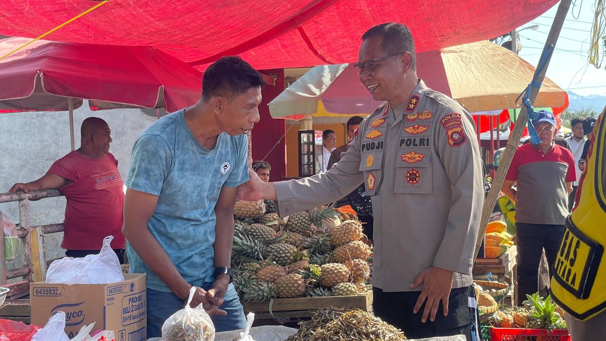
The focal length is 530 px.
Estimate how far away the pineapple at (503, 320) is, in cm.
464.1
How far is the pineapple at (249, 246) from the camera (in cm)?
508.6
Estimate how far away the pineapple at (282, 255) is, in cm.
498.0
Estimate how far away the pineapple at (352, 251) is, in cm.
505.9
